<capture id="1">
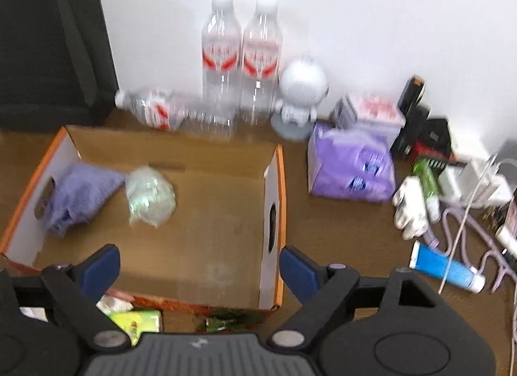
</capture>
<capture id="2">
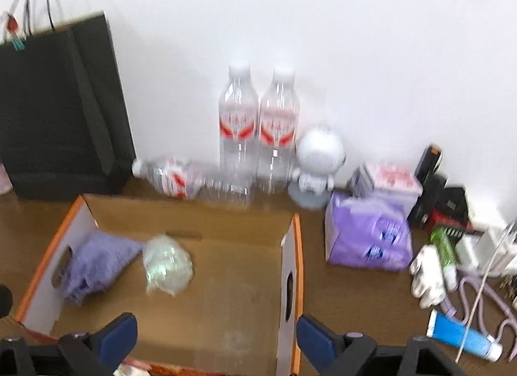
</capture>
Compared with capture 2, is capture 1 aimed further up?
No.
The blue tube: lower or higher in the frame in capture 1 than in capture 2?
Higher.
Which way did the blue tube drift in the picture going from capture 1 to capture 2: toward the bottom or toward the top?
Toward the bottom.
